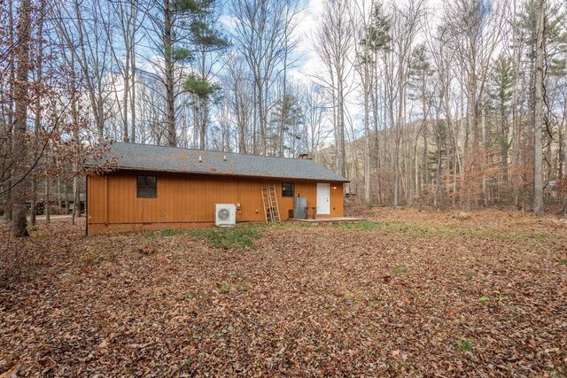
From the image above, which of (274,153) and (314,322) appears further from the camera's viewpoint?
(274,153)

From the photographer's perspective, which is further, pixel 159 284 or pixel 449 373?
pixel 159 284

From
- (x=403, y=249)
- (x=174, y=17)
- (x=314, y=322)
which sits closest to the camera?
(x=314, y=322)

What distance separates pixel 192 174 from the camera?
1132 cm

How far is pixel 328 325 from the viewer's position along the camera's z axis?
3.52 meters

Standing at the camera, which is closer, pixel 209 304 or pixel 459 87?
pixel 209 304

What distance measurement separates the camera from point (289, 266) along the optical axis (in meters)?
6.05

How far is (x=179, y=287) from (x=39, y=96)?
3968mm

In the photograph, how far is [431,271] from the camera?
5371mm

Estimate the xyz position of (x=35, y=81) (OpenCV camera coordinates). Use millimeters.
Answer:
(-4223, -1828, 4574)

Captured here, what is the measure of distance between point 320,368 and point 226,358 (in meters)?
1.00

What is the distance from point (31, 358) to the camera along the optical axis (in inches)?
105

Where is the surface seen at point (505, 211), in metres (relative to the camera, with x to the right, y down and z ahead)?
(12.21, 1.22, 14.76)

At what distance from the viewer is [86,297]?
4.14 m

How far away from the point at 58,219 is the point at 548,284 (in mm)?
19176

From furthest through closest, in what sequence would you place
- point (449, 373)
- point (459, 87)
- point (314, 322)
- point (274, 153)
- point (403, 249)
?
point (274, 153) → point (459, 87) → point (403, 249) → point (314, 322) → point (449, 373)

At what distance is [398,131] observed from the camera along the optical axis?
1969 centimetres

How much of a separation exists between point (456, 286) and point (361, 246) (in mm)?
3177

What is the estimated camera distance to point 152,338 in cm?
317

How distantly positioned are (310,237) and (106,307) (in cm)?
621

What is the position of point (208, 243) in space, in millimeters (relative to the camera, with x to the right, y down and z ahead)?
(-2168, 1565, 7770)

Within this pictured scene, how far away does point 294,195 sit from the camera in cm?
1398

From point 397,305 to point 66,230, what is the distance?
11.4 metres
